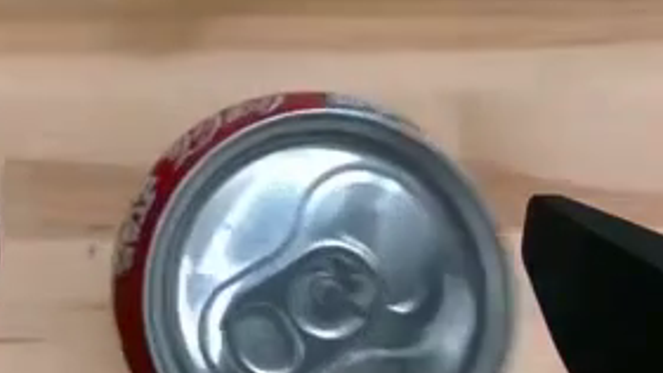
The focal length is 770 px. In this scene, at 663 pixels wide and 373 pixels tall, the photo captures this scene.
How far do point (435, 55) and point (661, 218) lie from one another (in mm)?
86

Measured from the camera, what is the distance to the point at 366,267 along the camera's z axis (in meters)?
0.114

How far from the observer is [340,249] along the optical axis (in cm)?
11.3

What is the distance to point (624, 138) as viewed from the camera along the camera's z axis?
26.1 centimetres

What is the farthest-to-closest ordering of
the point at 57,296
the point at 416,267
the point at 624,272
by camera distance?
the point at 57,296 → the point at 416,267 → the point at 624,272

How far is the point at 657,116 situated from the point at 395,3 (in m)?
0.091

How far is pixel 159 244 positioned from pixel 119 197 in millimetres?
126

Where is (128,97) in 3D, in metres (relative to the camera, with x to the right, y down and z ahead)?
(-0.063, -0.027, 0.230)

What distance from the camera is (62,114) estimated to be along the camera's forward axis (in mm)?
225

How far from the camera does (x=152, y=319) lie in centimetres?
10.7

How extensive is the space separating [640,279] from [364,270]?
3.6cm

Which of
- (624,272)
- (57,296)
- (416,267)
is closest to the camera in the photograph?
(624,272)

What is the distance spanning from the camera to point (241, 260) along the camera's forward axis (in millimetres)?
110

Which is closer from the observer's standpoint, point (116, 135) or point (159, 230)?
point (159, 230)

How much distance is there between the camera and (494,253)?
0.119m

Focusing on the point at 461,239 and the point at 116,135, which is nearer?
the point at 461,239

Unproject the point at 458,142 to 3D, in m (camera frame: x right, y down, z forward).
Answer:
(0.039, -0.014, 0.249)

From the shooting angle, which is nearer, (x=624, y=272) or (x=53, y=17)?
(x=624, y=272)

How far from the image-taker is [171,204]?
10.8cm

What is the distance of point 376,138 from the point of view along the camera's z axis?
11.6cm

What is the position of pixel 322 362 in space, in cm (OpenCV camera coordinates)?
(-0.2, 2.4, 11.1)

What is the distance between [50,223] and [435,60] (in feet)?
0.428
